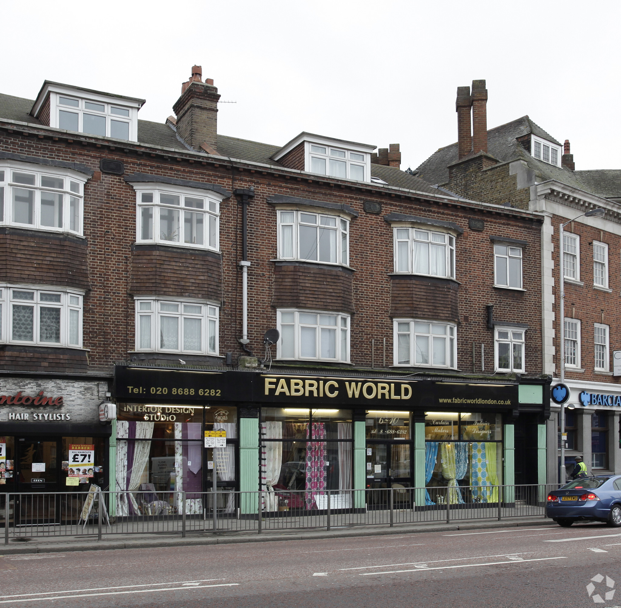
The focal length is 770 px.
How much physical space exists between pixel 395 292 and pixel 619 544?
11.5m

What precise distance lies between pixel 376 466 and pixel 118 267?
963 centimetres

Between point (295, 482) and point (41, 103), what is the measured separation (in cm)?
1281

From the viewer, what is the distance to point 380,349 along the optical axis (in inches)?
945

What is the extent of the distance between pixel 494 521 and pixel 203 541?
8.20m

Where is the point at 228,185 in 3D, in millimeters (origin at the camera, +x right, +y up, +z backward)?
(-2348, 3407, -22203)

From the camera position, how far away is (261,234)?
22.5 m

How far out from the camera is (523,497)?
2134 centimetres

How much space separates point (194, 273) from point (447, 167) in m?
17.0

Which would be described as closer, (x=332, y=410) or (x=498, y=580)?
(x=498, y=580)

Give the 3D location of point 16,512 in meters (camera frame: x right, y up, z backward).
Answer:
(-6.55, -4.65, -17.22)

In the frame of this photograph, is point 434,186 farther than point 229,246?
Yes

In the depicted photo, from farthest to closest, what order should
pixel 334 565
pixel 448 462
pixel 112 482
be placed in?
pixel 448 462 → pixel 112 482 → pixel 334 565

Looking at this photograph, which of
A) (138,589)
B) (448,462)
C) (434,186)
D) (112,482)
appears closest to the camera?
(138,589)

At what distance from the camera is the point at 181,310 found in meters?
20.8

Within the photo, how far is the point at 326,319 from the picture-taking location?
23.0 m

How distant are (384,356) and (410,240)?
12.5 feet

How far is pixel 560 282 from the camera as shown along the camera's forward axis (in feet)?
91.1

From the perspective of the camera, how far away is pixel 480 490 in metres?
21.4

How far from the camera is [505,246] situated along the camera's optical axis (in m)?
26.9

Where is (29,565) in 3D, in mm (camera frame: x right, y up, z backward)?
(-4575, -4247, -12570)

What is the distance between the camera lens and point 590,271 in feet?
96.9
